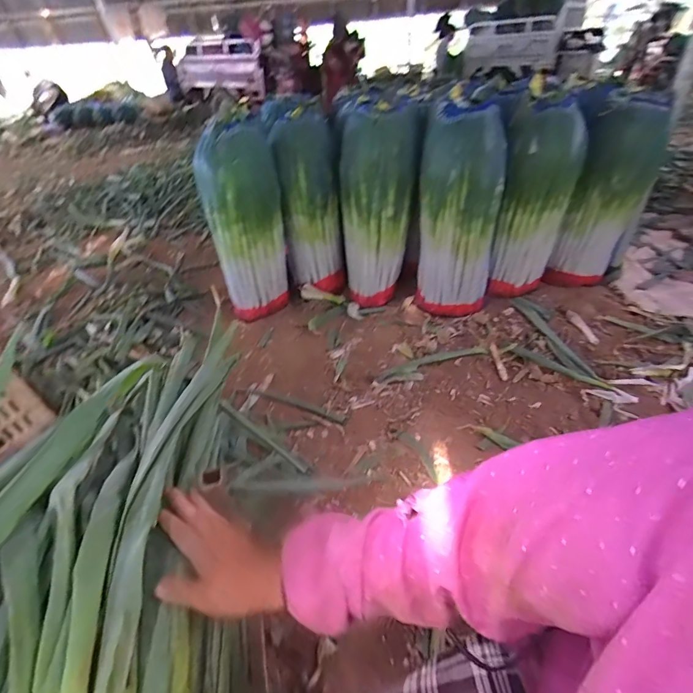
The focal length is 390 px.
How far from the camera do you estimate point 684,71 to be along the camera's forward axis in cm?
141.9

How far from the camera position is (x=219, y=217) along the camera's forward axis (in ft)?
4.419

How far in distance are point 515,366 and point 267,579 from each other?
1112 mm

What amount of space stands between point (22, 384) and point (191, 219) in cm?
157.0

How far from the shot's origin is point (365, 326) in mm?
1530

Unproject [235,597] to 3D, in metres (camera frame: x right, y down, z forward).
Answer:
(-0.119, 0.270, 0.417)

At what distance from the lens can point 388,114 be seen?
127.1cm

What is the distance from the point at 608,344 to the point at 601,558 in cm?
138.4

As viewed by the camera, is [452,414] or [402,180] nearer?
[452,414]

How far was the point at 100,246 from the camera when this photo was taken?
2.265 metres

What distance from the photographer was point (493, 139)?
1.259m

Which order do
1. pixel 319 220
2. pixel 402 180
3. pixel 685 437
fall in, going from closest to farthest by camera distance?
pixel 685 437 < pixel 402 180 < pixel 319 220

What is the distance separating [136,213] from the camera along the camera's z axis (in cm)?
250.7

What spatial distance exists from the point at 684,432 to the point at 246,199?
137.2 centimetres

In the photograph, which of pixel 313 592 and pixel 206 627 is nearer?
pixel 313 592

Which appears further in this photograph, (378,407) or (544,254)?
(544,254)

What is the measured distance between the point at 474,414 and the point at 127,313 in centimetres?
135.1

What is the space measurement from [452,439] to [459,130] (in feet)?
3.273

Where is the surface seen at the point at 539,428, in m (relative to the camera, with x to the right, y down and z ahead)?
(0.556, 0.238, 1.124)

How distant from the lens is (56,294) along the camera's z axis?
1.854 meters

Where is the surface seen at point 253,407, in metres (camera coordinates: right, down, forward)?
(-0.298, 0.196, 1.251)

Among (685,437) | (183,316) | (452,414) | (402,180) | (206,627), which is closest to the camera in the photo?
(685,437)

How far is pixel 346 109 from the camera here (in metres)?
1.458
